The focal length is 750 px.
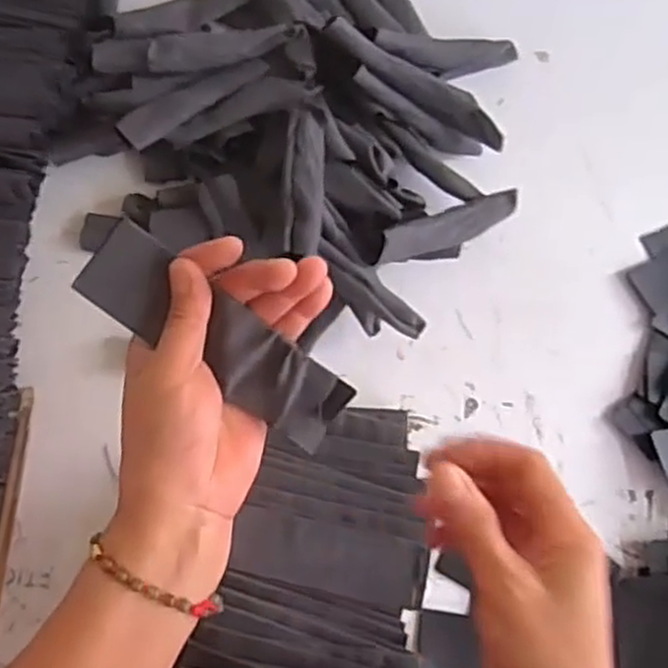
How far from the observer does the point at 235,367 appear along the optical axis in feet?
1.231

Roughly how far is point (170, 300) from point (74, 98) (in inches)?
15.21

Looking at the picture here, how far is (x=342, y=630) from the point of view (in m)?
0.544

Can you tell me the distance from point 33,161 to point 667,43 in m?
0.627

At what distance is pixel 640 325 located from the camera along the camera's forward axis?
0.718 m

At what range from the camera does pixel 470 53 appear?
71.8cm

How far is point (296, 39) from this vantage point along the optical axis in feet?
2.246

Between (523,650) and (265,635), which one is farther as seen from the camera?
(265,635)

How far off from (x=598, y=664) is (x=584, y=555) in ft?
0.145

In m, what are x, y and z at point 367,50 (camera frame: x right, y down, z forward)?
(0.031, -0.254, 0.657)

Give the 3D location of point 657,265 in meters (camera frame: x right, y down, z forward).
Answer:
(0.295, -0.067, 0.734)

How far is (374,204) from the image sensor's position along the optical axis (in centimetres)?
63.9

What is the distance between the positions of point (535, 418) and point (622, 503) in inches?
3.67

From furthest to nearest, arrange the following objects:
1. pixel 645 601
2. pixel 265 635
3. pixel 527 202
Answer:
pixel 527 202, pixel 645 601, pixel 265 635

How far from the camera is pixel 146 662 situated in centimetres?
34.7

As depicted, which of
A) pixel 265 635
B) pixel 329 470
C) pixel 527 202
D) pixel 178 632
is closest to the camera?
pixel 178 632

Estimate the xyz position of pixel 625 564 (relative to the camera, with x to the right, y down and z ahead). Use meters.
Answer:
(0.230, 0.181, 0.666)

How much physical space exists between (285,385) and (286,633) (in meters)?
0.233

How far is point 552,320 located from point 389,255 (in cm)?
18.1

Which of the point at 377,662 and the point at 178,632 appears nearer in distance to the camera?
the point at 178,632

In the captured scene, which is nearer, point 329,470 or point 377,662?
point 377,662

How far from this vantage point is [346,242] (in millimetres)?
625

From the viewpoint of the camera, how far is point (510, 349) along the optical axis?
2.287 ft
